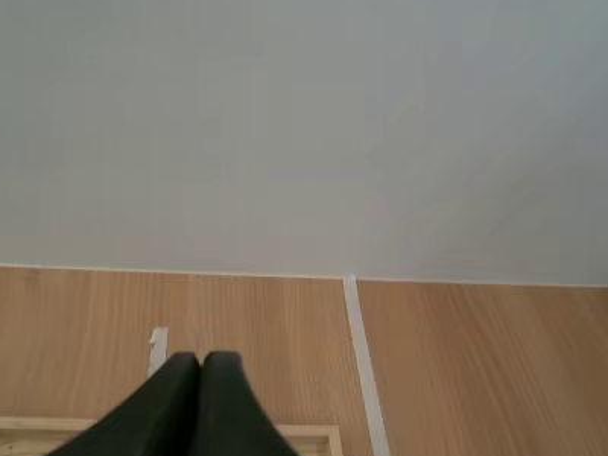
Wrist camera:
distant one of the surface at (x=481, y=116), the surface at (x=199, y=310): the surface at (x=199, y=310)
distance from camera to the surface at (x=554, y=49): 37 cm
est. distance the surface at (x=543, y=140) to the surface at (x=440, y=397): 21 cm
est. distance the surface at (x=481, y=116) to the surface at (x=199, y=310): 27 cm
